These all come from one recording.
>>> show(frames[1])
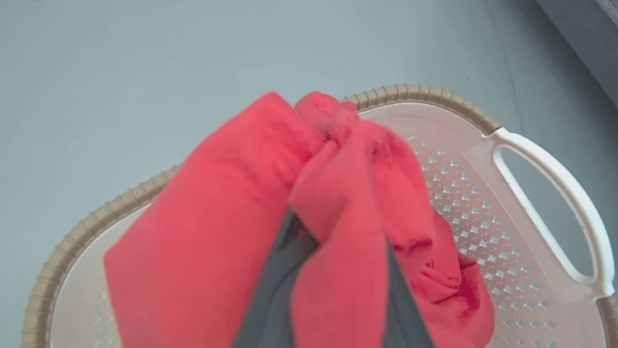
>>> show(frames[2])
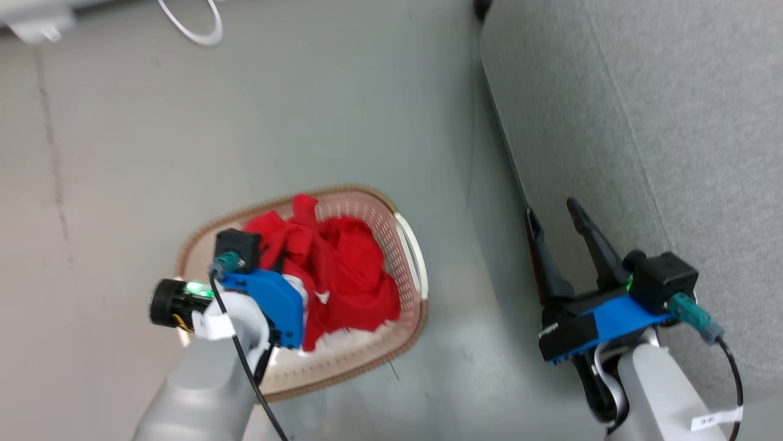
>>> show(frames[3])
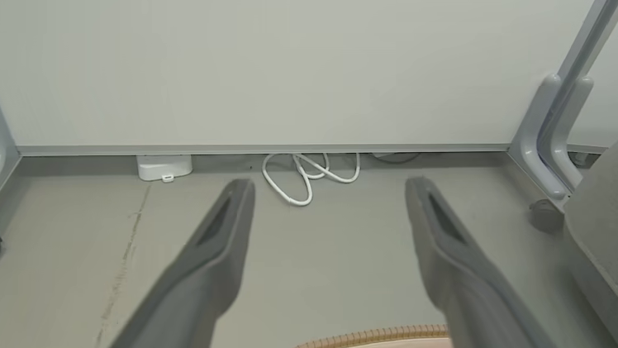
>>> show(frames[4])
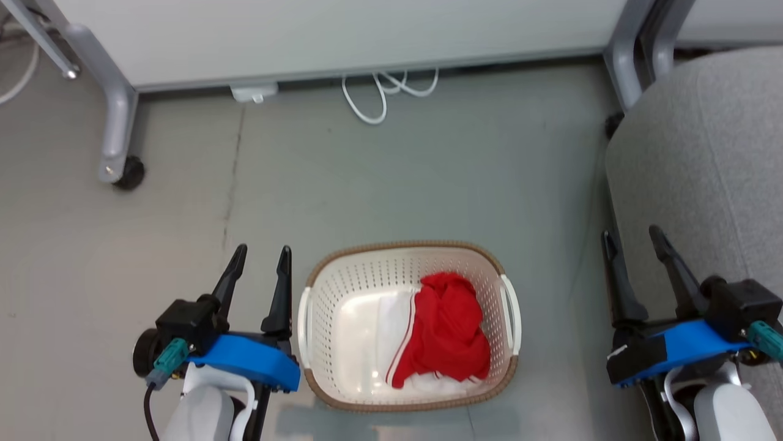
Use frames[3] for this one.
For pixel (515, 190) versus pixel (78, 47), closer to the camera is pixel (78, 47).
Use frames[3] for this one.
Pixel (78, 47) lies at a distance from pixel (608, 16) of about 86 cm.
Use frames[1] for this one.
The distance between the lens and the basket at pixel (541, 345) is 26 cm.
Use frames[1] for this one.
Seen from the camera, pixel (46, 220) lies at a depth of 38 cm.
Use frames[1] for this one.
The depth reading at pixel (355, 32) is 45 cm.
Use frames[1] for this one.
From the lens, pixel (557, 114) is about 43 cm away.
